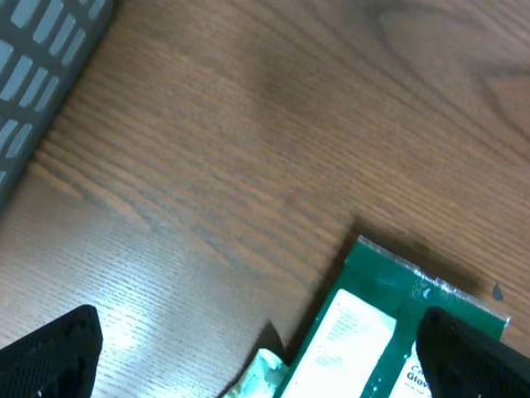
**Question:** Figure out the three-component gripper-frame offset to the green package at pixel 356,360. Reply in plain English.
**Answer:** The move is 7.7 cm right, 15.9 cm down and 12.1 cm forward.

